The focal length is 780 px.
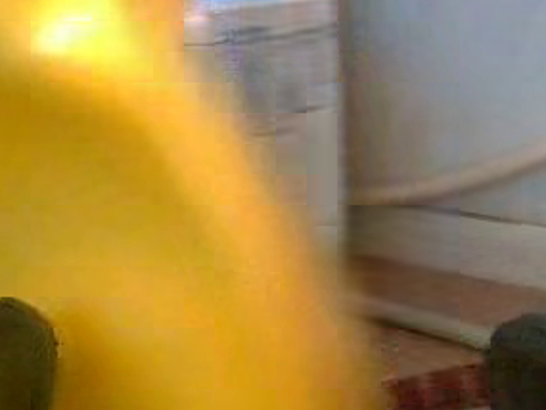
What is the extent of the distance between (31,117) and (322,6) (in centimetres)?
17.4

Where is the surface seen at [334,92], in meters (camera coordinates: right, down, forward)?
(0.021, -0.038, 0.273)

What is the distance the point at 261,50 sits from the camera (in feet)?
0.829

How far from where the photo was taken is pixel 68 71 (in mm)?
95

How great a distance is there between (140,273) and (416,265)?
36.5cm

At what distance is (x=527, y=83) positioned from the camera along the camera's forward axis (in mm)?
391

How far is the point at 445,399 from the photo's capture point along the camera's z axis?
0.342 meters

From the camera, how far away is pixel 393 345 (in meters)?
0.377

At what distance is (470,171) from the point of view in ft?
1.356

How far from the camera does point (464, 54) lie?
0.405 metres

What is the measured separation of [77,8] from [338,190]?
0.198 metres

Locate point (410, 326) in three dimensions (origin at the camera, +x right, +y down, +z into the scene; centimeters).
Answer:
(6.9, 6.2, 38.7)

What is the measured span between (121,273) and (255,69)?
159 millimetres

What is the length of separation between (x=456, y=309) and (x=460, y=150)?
8.5 cm

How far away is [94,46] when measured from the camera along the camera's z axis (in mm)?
93

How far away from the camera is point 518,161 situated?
0.396 metres

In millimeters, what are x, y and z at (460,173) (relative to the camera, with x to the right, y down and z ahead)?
(98, -16, 417)
